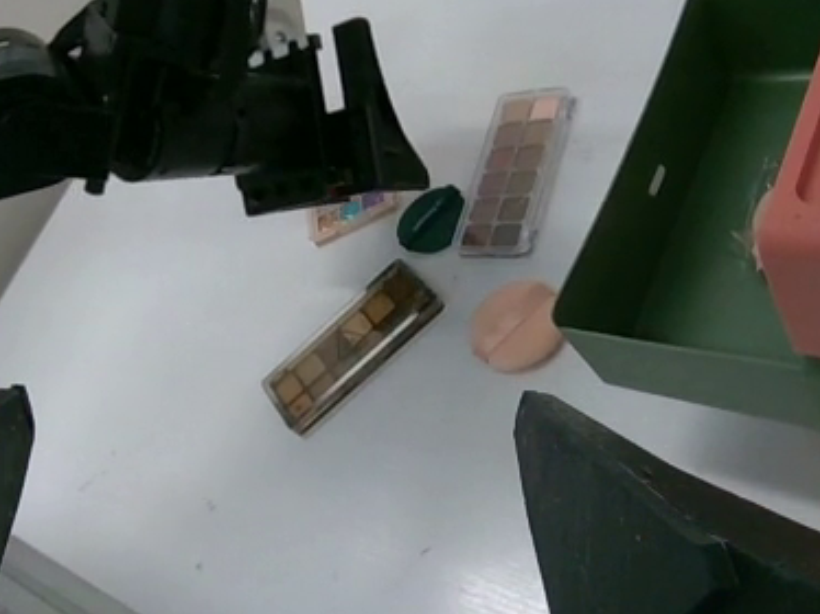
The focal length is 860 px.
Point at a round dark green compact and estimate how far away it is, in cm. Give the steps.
Pixel: (430, 220)
Endpoints: (419, 253), (440, 186)
Apparent size = sqrt((440 - 419)^2 + (253 - 186)^2) = 70 px
Actual size ≈ 5.0 cm
Depth = focal length * actual size / apparent size = 860 * 5.0 / 70 = 61.4 cm
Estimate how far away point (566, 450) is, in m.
0.121
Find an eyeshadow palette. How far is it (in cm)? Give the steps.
Pixel: (397, 305)
Endpoints: (281, 410), (422, 282)
Apparent size = sqrt((422 - 281)^2 + (410 - 282)^2) = 190 px
Actual size ≈ 12.7 cm
Depth = focal length * actual size / apparent size = 860 * 12.7 / 190 = 57.5 cm
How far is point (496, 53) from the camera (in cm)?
64.6
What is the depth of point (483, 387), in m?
0.509
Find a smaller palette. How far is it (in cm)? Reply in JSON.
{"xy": [323, 231], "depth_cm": 64.9}
